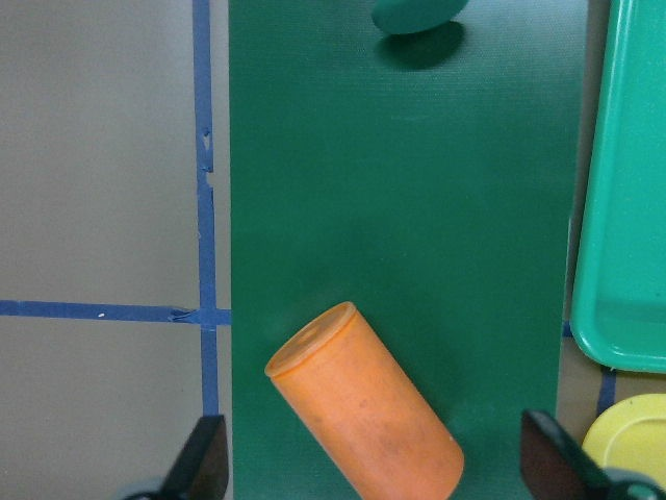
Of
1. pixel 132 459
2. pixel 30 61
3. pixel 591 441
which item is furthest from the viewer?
pixel 132 459

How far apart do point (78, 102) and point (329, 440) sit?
241 mm

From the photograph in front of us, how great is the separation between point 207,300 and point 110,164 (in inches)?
3.92

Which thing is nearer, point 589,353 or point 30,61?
point 589,353

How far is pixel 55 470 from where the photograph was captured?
31.6 centimetres

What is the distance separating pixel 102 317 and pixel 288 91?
0.624 ft

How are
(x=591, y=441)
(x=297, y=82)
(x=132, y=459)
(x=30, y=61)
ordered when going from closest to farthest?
(x=297, y=82)
(x=591, y=441)
(x=30, y=61)
(x=132, y=459)

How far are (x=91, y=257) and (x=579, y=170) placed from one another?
0.288 metres

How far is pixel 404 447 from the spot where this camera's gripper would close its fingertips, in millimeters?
33

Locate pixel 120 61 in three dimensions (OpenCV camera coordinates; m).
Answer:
(-0.125, -0.109, 0.281)

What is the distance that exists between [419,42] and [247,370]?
6.38 inches

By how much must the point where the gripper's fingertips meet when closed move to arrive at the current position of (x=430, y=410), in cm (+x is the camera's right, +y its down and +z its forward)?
(2.8, 1.0, 4.4)

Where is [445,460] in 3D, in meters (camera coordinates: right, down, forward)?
(0.044, 0.084, 0.193)

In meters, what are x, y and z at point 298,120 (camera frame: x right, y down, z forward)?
(-0.016, -0.056, 0.208)

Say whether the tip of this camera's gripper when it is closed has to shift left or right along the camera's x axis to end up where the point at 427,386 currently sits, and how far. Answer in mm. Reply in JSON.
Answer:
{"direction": "right", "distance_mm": 30}

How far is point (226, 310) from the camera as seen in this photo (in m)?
0.293

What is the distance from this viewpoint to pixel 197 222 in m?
0.288

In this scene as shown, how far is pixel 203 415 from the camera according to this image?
11.91 inches

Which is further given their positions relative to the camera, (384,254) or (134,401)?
(134,401)

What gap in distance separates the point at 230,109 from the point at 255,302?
0.280 feet

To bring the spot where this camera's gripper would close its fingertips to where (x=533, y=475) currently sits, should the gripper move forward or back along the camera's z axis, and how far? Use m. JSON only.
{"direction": "back", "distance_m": 0.024}

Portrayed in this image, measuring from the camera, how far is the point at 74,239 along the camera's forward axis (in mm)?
296

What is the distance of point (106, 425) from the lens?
0.309 meters

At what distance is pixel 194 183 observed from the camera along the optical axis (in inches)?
11.25

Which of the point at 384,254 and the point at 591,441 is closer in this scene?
the point at 384,254

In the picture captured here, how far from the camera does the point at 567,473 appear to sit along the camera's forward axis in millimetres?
115

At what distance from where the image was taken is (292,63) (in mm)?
206
